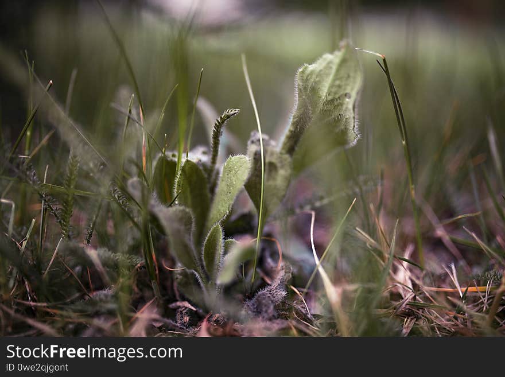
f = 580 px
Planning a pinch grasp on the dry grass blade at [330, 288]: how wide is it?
0.004 meters

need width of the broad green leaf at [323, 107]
0.024 meters

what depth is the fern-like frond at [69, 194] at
0.200 meters

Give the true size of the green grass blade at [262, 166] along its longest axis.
0.079 meters

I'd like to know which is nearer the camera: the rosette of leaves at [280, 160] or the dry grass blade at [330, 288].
the dry grass blade

